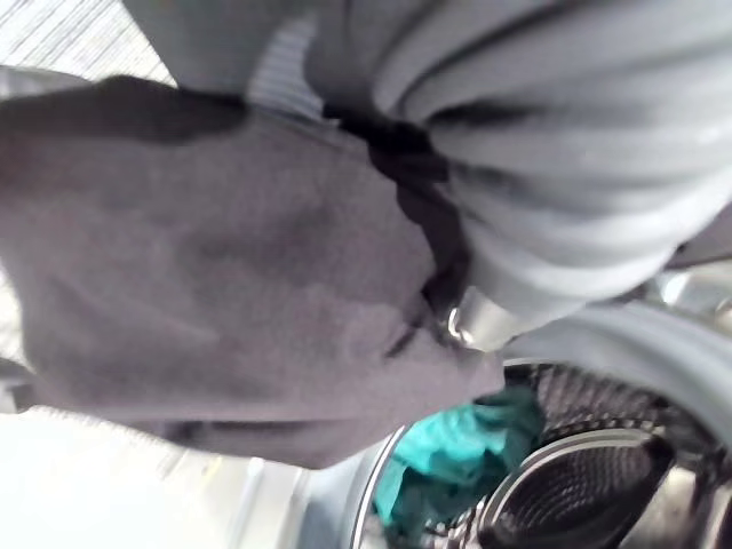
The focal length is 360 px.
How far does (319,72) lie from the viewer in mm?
70

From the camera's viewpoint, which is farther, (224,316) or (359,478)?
(359,478)

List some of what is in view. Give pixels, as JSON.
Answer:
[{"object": "teal garment", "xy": [458, 452]}]

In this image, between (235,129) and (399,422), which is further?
(399,422)

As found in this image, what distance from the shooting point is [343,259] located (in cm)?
9.0

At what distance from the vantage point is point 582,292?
0.07m

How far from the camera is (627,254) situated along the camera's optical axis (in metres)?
0.06

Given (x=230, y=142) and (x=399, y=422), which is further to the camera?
(x=399, y=422)

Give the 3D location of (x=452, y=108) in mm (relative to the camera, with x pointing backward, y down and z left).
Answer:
(-64, -34, -14)

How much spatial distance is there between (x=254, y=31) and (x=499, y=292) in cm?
7.1

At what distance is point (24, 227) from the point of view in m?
0.09

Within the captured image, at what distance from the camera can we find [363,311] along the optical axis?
95mm

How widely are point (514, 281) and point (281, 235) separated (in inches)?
2.19

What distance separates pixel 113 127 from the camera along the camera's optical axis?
3.46 inches

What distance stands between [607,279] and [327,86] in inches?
2.66

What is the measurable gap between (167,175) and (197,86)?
22mm

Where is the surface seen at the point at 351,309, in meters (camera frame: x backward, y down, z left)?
(-0.096, 0.003, 0.006)

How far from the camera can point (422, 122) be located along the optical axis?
6.8cm
